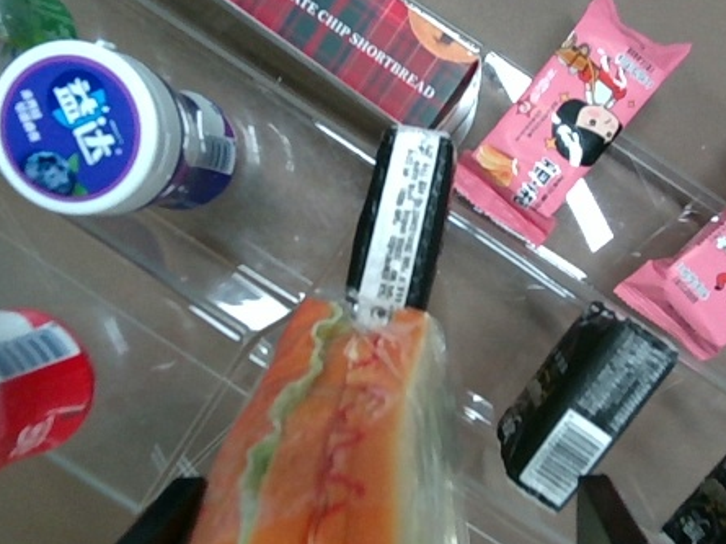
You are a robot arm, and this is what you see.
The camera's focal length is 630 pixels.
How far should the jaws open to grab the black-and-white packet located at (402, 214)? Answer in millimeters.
30 millimeters
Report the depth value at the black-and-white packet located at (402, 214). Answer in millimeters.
220 millimeters
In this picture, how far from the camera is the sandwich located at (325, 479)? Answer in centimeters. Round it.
14 centimeters
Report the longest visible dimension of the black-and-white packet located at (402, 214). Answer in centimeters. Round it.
7 centimeters
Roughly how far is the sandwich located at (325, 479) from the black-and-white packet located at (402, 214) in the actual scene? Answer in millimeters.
106 millimeters
